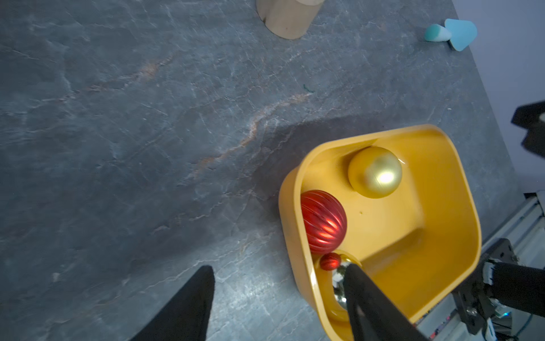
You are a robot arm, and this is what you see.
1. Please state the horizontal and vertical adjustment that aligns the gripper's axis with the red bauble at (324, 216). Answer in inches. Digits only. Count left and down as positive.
(-1.7, 0.9)
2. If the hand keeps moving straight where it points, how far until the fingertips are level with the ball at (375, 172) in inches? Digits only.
4.9
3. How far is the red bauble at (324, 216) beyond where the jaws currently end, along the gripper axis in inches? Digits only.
2.7
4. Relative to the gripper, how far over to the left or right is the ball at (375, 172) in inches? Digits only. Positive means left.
-4.4
